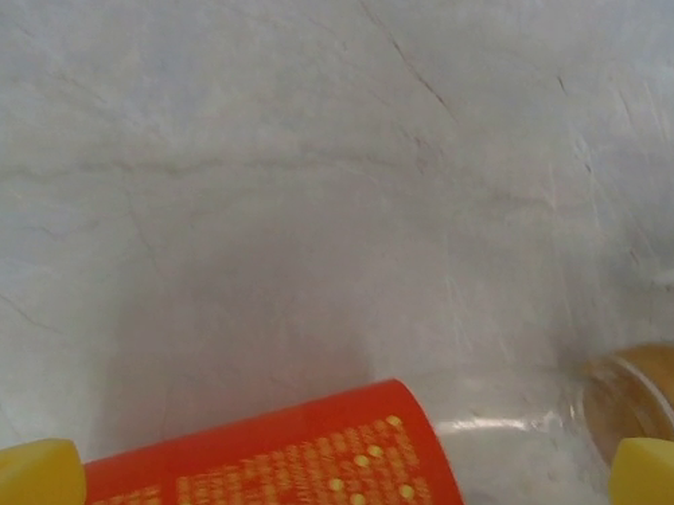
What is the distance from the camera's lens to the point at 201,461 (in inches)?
3.79

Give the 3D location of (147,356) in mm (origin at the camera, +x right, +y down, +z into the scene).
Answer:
(-50, 28, 139)

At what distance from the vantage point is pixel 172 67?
14.5 centimetres

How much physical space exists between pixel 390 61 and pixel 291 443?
111 mm

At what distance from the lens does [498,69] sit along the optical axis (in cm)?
16.2

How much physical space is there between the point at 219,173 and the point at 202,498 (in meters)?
0.086

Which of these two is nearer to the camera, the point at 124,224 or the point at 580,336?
the point at 124,224

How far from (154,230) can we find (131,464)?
6.4cm

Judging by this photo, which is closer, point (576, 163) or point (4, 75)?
point (4, 75)

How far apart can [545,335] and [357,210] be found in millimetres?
70

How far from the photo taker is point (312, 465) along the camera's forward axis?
95mm

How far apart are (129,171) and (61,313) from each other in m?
0.041

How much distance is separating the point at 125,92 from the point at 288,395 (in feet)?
0.306

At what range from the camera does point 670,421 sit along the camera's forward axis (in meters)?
0.121

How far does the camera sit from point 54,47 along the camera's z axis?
0.458ft

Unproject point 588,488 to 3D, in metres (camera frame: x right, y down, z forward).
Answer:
(0.078, 0.073, 0.160)

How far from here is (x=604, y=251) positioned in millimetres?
165

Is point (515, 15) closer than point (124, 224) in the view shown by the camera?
No

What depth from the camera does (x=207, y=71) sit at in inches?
5.77

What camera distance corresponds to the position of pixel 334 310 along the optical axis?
0.489ft

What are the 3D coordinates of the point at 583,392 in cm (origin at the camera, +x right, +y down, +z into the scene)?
(7.2, 4.1, 15.3)
